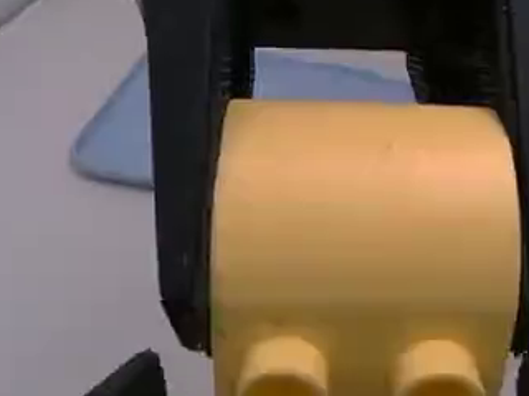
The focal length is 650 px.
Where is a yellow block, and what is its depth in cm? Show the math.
Position in the image: (367, 216)
Edges: (213, 316), (515, 319)
Span in the image = √((515 - 213)² + (319 - 316)²) = 302 px
Real span ≈ 3.0 cm
Distance = focal length × real span / span in the image = 650 × 3.0 / 302 = 6.5 cm
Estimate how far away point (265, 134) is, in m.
0.068
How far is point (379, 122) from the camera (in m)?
0.071
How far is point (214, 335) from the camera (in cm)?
6.5
